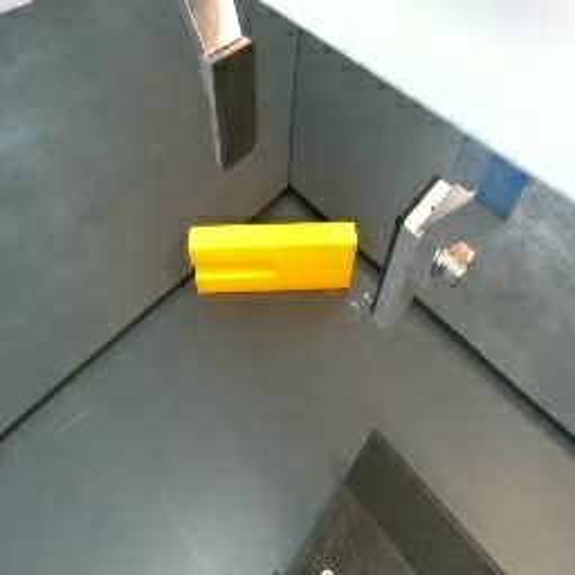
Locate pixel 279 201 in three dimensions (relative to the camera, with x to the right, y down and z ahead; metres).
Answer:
(-0.001, -0.077, 0.410)

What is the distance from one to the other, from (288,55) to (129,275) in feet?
0.837

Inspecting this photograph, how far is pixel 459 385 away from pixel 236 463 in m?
0.197

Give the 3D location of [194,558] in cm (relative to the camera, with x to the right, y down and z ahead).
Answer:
(-6.1, 14.2, 24.6)

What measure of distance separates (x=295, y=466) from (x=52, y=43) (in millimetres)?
323

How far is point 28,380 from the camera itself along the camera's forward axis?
11.22 inches

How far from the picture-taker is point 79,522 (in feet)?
0.840

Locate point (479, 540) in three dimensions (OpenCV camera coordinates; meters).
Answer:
(0.143, 0.136, 0.251)

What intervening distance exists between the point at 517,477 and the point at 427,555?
98 mm

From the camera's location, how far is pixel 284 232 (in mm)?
316

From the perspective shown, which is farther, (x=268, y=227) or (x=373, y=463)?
(x=268, y=227)

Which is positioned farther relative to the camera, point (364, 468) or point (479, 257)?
point (479, 257)

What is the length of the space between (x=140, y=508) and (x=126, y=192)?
0.201m

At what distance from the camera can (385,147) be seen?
35.4 cm

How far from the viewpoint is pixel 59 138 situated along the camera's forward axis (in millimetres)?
290

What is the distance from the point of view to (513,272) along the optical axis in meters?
0.297

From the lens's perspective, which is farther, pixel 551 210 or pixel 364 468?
pixel 551 210

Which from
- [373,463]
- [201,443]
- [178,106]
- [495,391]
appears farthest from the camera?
[178,106]

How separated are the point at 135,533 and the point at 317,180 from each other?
0.986 ft

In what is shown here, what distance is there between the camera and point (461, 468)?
27.3 cm

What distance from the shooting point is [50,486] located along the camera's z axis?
267 millimetres

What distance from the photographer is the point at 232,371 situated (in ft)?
1.022

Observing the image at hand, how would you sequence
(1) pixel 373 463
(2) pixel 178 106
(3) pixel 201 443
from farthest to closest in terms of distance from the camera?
(2) pixel 178 106
(3) pixel 201 443
(1) pixel 373 463
